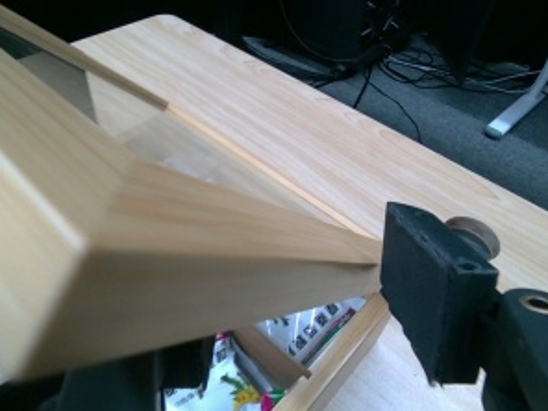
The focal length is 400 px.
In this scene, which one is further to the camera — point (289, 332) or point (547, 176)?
point (547, 176)

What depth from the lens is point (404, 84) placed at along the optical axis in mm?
1789

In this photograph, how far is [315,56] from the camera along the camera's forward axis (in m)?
1.627

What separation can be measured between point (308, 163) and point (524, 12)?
1868 millimetres

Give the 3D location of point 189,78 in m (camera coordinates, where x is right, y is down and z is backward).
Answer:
(-0.105, -0.158, -0.501)

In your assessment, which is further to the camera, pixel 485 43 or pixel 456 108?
pixel 485 43

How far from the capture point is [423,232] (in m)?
0.085

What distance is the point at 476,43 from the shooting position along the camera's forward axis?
1472 mm

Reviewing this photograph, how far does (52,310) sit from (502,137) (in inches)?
70.78

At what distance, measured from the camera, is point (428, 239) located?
0.082 metres

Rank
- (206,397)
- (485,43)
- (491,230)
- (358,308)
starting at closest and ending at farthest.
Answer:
(206,397) → (358,308) → (491,230) → (485,43)

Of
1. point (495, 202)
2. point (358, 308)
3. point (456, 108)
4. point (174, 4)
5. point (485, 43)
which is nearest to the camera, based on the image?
point (358, 308)

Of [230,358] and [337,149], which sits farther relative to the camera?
[337,149]

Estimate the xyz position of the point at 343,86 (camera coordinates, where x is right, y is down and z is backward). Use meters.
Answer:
(0.299, -0.514, -1.732)

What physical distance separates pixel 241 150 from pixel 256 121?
0.559 feet

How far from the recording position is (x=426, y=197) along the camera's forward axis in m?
0.385

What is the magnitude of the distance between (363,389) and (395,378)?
0.93 inches

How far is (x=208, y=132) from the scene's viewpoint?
304 mm

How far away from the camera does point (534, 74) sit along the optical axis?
1.783 m

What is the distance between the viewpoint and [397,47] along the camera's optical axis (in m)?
1.902

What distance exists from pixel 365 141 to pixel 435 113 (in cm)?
137.0

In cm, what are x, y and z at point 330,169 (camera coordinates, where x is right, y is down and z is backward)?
(5.7, -3.6, -40.5)

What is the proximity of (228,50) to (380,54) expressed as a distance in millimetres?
1418
